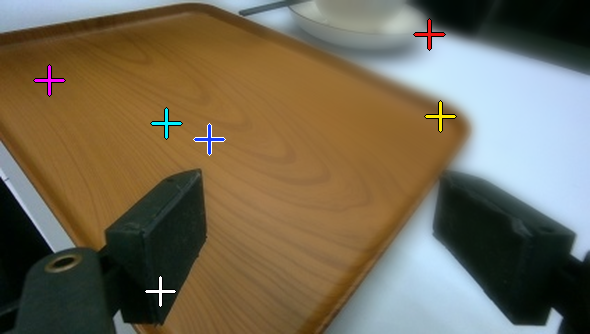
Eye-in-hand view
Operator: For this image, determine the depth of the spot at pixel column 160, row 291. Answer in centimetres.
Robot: 6.7
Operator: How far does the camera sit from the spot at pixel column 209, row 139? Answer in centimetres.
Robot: 21.1
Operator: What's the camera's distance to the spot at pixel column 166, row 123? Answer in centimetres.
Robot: 22.0
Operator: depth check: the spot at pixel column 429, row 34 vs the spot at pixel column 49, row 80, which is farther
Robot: spot at pixel column 429, row 34
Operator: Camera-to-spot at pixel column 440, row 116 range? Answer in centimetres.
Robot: 25.8
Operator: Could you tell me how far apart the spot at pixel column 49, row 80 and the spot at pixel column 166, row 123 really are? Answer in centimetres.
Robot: 12.0
